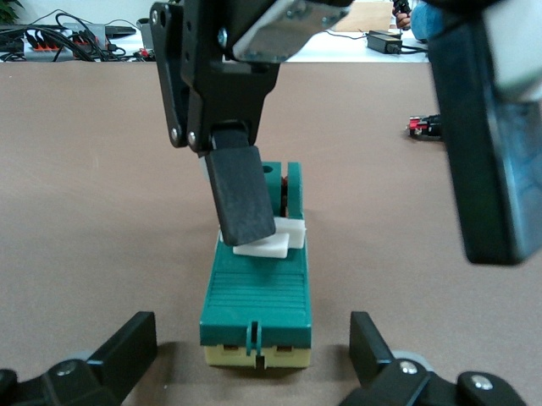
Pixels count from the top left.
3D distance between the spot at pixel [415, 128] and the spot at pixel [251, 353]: 29.7 centimeters.
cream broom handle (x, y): Cream broom handle not found.
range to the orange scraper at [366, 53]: Not found.
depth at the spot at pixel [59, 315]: 15.9 centimeters.
